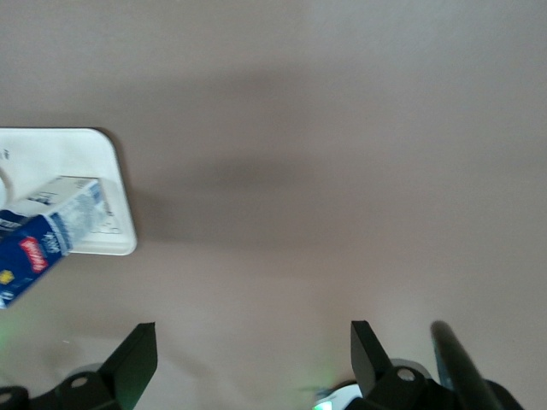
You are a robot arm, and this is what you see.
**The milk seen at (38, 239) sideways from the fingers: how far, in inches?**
Maybe 11.1 inches left.

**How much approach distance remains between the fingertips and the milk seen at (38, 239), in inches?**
Roughly 9.7 inches.

